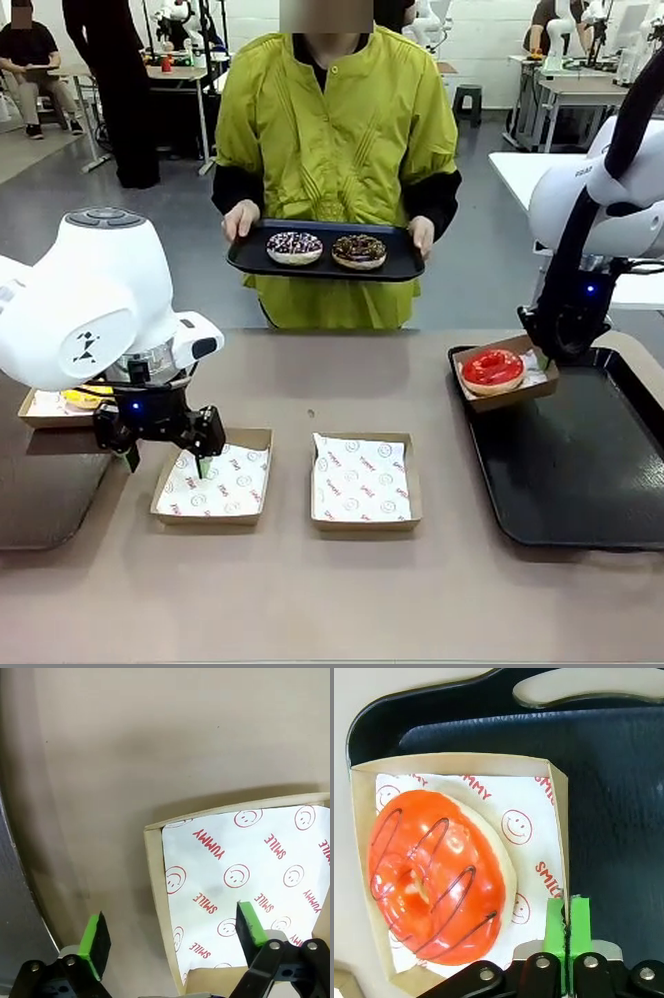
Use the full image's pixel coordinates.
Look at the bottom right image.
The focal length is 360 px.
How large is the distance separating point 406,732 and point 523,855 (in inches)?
4.18

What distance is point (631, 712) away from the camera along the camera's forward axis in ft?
0.568

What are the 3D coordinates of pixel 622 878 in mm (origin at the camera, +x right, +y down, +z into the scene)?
(73, 28, 206)

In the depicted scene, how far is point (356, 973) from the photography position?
31.6 centimetres

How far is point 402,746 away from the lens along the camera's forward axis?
21.5 cm

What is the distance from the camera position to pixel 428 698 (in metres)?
0.180

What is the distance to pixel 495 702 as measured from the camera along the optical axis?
181mm

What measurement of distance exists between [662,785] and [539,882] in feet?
0.281

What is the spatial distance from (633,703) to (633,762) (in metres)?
0.032

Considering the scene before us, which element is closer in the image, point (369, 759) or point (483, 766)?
point (483, 766)

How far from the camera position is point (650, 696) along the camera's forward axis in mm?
166

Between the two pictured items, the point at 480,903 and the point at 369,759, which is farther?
the point at 369,759

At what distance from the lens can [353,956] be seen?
30.7 cm

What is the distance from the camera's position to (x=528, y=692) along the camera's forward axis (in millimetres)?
179

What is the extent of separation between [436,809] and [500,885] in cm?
4.4

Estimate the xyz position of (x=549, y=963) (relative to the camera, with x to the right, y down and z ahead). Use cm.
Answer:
(1.4, 3.9, 10.2)

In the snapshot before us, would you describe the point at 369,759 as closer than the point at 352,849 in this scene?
Yes
